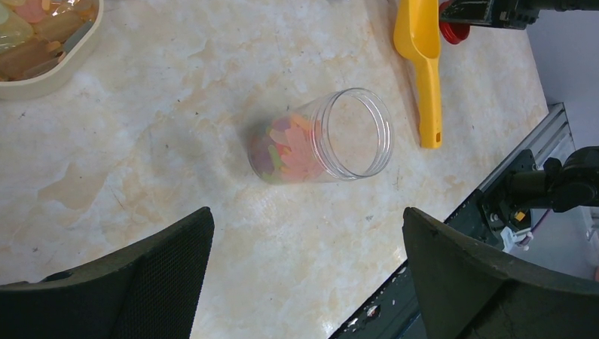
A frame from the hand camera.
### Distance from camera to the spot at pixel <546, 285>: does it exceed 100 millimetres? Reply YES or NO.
NO

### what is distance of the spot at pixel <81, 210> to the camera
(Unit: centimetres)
23.3 centimetres

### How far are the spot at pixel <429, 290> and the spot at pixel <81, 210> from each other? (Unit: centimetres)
23.5 centimetres

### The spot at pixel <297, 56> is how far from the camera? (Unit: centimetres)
34.0 centimetres

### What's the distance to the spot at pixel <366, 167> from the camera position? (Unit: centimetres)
21.9 centimetres

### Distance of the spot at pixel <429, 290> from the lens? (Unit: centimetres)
11.4 centimetres

